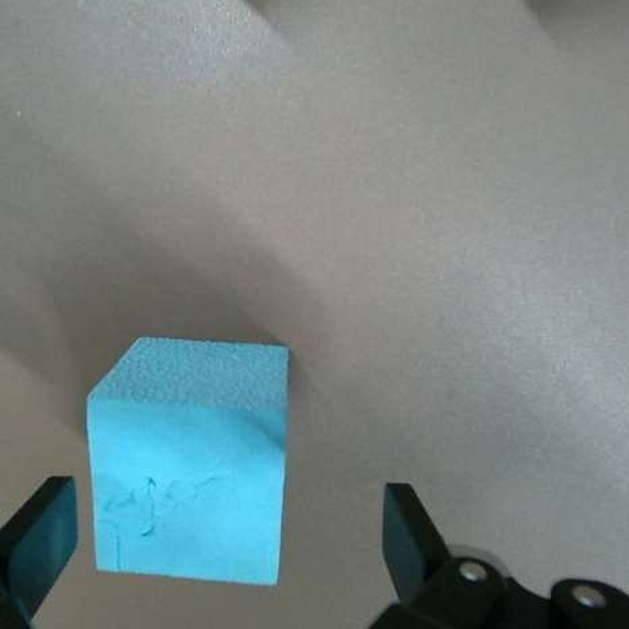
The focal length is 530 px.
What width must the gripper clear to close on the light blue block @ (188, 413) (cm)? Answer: 5.7 cm
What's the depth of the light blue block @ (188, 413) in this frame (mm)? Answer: 150 mm
